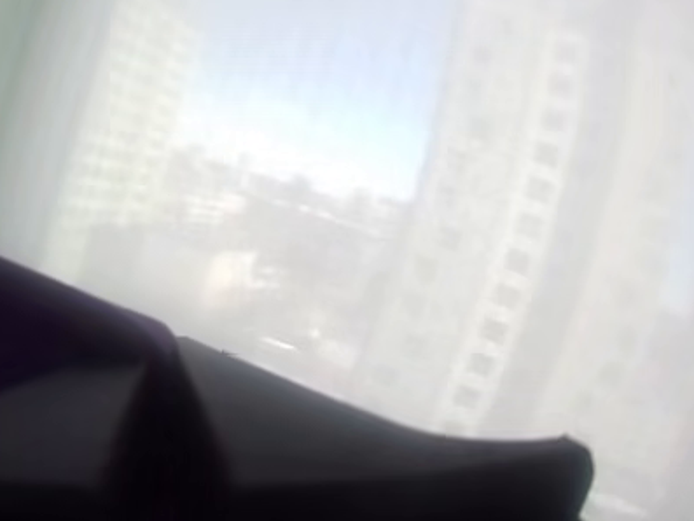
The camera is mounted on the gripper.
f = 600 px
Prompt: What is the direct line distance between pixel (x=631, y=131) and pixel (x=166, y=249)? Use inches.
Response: It comes to 27.6 inches.

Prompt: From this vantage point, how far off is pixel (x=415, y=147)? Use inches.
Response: Close to 31.8 inches.

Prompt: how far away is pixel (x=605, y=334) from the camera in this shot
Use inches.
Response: It's 30.3 inches away.

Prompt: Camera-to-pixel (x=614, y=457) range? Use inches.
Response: It's 30.4 inches away.

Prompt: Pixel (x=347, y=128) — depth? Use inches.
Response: Its depth is about 32.3 inches.

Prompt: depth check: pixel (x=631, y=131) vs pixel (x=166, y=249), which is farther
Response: Pixel (x=166, y=249), by depth.

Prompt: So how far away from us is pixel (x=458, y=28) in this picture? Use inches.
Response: Depth: 30.9 inches.

